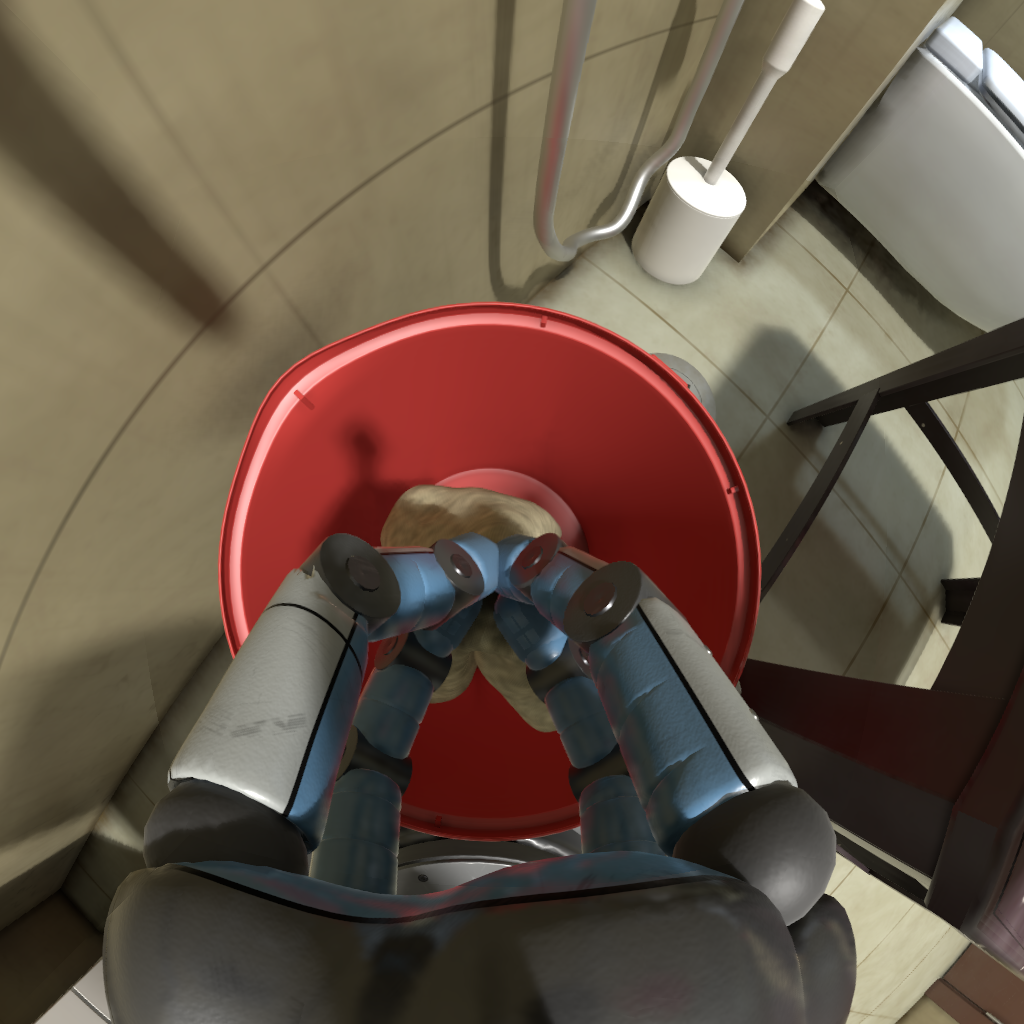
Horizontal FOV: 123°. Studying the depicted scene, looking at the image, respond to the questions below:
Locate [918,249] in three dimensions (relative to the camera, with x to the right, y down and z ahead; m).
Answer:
(0.548, -0.354, 0.407)

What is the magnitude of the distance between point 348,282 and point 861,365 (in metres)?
0.661

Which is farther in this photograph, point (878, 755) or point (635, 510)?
point (635, 510)

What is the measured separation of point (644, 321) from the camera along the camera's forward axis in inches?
20.30

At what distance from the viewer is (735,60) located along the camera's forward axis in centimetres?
28.4

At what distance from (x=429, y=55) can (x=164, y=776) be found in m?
0.732

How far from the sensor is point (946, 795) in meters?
0.095

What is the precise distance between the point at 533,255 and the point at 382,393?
0.247 metres

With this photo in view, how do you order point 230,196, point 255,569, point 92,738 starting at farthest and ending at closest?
point 92,738
point 255,569
point 230,196

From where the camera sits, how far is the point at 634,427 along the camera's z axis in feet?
0.940

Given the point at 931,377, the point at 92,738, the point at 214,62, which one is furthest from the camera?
the point at 92,738

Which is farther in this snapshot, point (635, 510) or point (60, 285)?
point (635, 510)

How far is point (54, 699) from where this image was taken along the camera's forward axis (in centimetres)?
21.6

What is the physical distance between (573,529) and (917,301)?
74.6 centimetres

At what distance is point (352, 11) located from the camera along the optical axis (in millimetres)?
97

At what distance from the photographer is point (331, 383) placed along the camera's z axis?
0.240m

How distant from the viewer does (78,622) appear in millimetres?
210

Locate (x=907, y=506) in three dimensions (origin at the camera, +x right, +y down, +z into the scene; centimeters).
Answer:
(55.6, -0.8, 51.0)

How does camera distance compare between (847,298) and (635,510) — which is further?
(847,298)

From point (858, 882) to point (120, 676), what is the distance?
997 mm

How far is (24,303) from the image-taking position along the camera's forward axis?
0.086 m

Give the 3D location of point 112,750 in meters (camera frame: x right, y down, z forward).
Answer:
(-0.443, 0.265, 0.351)

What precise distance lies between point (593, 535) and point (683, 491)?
0.184 metres
